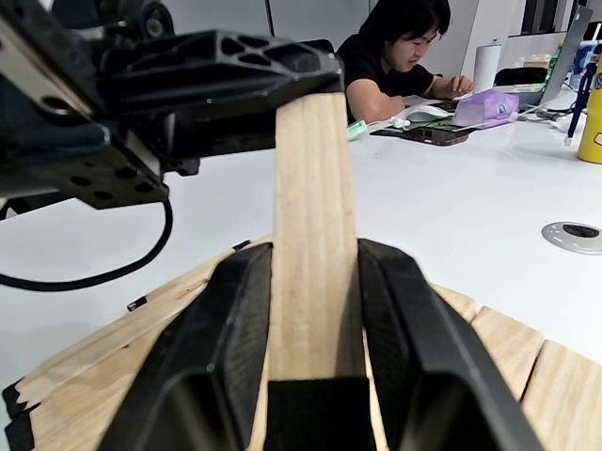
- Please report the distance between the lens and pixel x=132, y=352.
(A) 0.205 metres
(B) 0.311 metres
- A
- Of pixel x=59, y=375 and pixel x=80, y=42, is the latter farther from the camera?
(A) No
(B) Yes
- A
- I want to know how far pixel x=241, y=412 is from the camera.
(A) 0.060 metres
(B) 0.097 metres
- A
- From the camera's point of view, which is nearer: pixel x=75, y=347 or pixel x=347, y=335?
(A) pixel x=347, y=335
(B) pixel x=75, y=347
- A
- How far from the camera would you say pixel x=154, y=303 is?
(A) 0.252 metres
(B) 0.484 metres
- A
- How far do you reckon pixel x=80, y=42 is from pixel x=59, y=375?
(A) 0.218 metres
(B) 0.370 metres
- A
